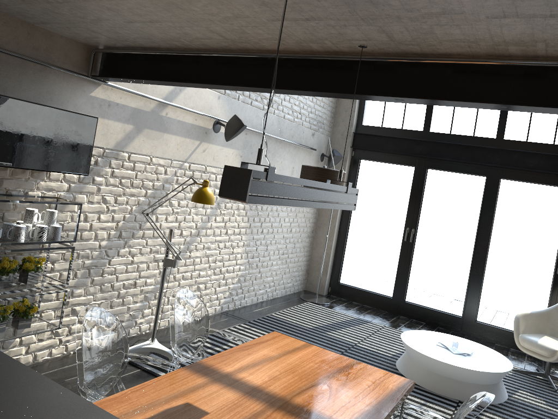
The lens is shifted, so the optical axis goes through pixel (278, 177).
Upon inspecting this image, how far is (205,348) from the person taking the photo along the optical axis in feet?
15.1

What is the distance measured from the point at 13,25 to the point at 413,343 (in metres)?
4.44

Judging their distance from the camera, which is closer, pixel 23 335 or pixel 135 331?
pixel 23 335

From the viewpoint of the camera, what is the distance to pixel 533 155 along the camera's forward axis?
21.3 feet

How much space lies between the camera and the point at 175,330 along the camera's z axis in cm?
280

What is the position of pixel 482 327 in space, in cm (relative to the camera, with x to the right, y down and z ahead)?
(280, 206, 664)

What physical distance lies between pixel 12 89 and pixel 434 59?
2.70m

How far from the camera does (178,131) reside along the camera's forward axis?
15.4ft

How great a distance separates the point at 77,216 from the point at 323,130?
4713 mm

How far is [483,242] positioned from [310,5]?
5.64 metres

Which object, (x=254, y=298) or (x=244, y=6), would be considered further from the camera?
(x=254, y=298)

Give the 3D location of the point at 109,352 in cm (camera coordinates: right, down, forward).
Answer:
(-84, 86, 240)

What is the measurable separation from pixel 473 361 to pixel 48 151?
416 cm

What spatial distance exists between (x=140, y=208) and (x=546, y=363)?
15.5ft

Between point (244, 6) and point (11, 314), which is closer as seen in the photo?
point (244, 6)

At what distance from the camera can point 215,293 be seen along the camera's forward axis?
5659mm

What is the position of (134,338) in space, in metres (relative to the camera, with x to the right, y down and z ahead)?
(-1.36, 1.51, 4.55)

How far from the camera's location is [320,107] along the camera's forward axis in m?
7.31

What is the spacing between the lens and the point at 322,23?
7.40 feet

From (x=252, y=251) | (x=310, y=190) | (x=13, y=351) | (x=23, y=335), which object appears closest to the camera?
(x=310, y=190)

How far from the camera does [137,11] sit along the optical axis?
2584mm

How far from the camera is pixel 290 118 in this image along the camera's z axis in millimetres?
6577

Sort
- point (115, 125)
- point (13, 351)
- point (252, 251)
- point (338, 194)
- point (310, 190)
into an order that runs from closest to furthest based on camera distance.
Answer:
point (310, 190) < point (338, 194) < point (13, 351) < point (115, 125) < point (252, 251)
